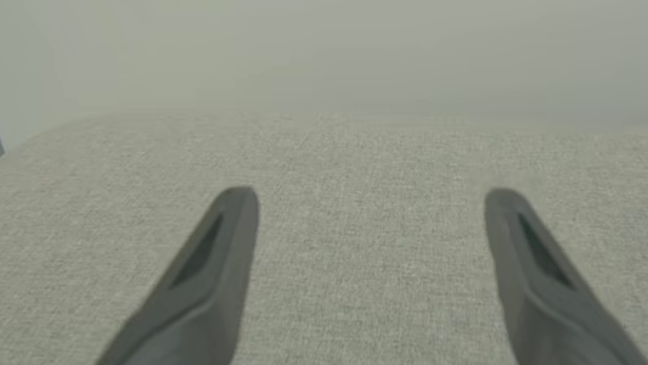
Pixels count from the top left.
> Compared with the surface at (x=606, y=80), is the surface at (x=168, y=134) farther from the camera? Yes or no?
no
> In the actual world, the surface at (x=125, y=136) is how far from the surface at (x=606, y=80)?
approximately 52.8 centimetres
> Please tell me the depth of the surface at (x=201, y=128) as seen from the camera.
approximately 43.3 centimetres
> distance the surface at (x=168, y=134) and the surface at (x=494, y=9)
approximately 40.9 centimetres
> How far apart are the surface at (x=124, y=84) and the surface at (x=201, y=128) in real space, point to point?
approximately 45.6 centimetres
> I want to know how far the surface at (x=124, y=84) is from the camera.
approximately 83.9 centimetres
